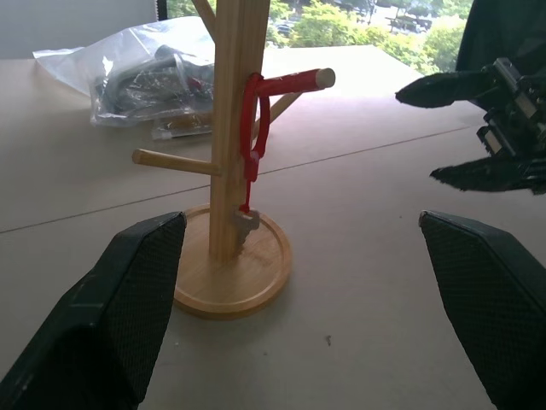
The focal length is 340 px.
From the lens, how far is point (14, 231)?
0.987ft

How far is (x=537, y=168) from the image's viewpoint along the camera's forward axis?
9.22 inches

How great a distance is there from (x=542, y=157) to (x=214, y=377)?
27.5cm

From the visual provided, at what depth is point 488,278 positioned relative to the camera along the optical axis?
2.76 inches

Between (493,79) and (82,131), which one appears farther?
(82,131)

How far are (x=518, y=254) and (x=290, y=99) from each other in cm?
18.7

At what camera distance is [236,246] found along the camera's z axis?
303 mm

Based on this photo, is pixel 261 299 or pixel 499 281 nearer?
pixel 499 281

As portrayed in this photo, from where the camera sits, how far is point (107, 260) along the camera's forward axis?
0.067 m

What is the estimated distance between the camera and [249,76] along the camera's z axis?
0.190 metres

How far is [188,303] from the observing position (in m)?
0.265

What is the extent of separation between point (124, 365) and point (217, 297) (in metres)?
0.214

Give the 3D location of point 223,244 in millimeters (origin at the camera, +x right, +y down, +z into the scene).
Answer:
(-43, 33, 293)

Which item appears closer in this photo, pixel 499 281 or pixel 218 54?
pixel 499 281

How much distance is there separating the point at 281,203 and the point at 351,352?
0.177 metres

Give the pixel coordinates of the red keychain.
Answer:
[253,120]

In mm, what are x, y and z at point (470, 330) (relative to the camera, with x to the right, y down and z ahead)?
(46, 29, 78)

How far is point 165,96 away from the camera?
17.89 inches
